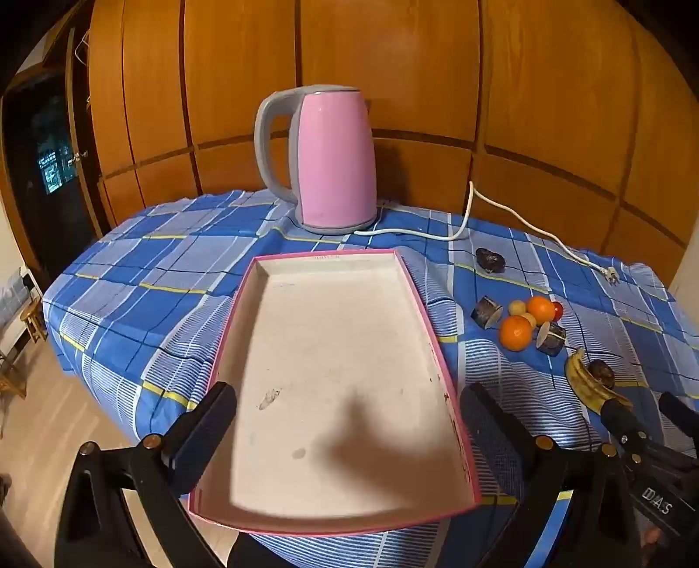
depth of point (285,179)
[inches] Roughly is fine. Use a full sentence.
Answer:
The picture puts point (285,179) at a depth of 24 inches.
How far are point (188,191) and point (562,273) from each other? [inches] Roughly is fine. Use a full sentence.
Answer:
The real-world distance between point (188,191) and point (562,273) is approximately 40 inches.
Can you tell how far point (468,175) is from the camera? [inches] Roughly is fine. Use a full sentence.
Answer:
In camera coordinates, point (468,175) has a depth of 19 inches.
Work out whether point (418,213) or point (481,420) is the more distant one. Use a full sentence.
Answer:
From the camera's viewpoint, the farther of point (418,213) and point (481,420) is point (418,213).
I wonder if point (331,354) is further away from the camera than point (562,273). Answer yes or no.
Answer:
No
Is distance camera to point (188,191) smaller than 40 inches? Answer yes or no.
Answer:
Yes
